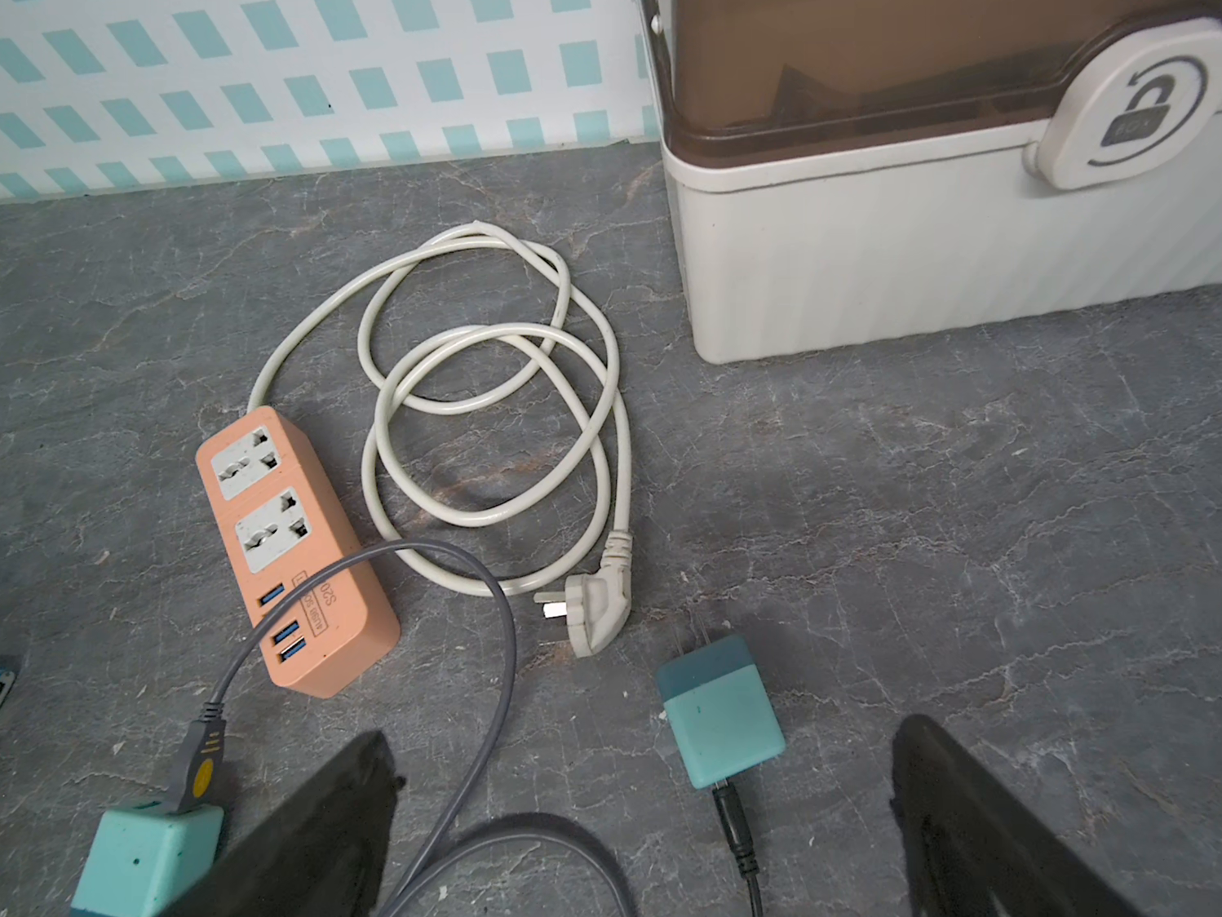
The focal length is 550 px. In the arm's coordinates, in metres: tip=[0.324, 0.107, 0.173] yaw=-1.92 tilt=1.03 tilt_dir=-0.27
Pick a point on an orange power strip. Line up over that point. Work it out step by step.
Orange power strip: pixel (296, 540)
Spot straight below the gripper: (685, 809)
Gap right in the image ≈ -0.194 m
Gap up in the image ≈ 0.109 m
Image right, in the arm's axes = (cos(yaw), sin(yaw)) = (cos(-1.92), sin(-1.92)) = (-0.342, -0.940)
Image up, in the arm's axes = (-sin(yaw), cos(yaw)) = (0.940, -0.342)
Move = gap right × image right + gap up × image up = -0.194 × (-0.342, -0.940) + 0.109 × (0.940, -0.342) = (0.169, 0.145) m
New position = tip + move = (0.324, 0.107) + (0.169, 0.145) = (0.493, 0.252) m
Length of the move = √(0.169² + 0.145²) = 0.223 m
Already lined up (within 0.02 m)? 0.223 ≥ 0.02, so no
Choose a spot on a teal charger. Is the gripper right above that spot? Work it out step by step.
Teal charger: pixel (722, 722)
Spot straight below the gripper: (685, 809)
Gap right in the image ≈ 0.017 m
Gap up in the image ≈ 0.029 m
Image right, in the arm's axes = (cos(yaw), sin(yaw)) = (cos(-1.92), sin(-1.92)) = (-0.342, -0.940)
Image up, in the arm's axes = (-sin(yaw), cos(yaw)) = (0.940, -0.342)
Move = gap right × image right + gap up × image up = 0.017 × (-0.342, -0.940) + 0.029 × (0.940, -0.342) = (0.021, -0.026) m
New position = tip + move = (0.324, 0.107) + (0.021, -0.026) = (0.345, 0.081) m
Length of the move = √(0.021² + (-0.026)²) = 0.033 m
Lined up (within 0.02 m)? 0.033 ≥ 0.02, so no
